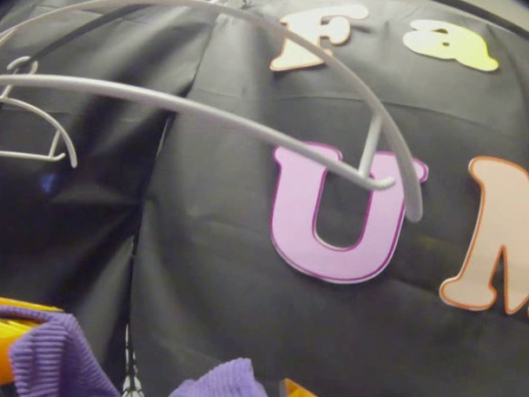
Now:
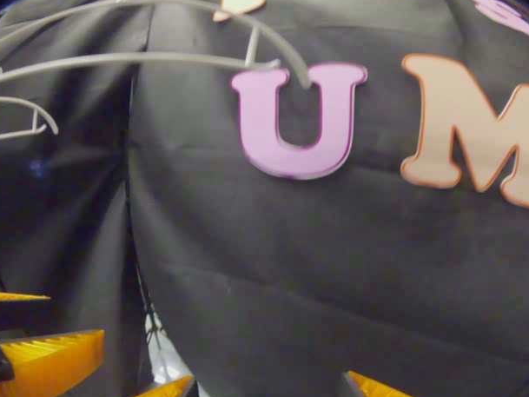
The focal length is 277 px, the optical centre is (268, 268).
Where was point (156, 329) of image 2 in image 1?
[134, 389]
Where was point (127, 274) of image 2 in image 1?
[115, 334]
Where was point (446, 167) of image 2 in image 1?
[484, 289]
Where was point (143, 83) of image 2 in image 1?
[178, 130]
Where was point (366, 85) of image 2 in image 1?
[423, 185]
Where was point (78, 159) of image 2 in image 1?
[89, 200]
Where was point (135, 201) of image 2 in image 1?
[140, 262]
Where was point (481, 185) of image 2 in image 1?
[511, 308]
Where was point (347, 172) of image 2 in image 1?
[380, 282]
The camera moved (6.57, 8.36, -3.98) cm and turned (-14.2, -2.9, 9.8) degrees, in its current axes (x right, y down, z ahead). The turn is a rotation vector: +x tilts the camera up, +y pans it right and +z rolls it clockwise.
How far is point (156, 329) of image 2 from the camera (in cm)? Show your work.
In image 1: (134, 389)
Lens distortion: too large to triangulate
Estimated depth: about 89.6 cm
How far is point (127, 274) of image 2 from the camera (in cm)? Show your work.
In image 1: (115, 334)
Lens distortion: too large to triangulate
Estimated depth: about 77.3 cm
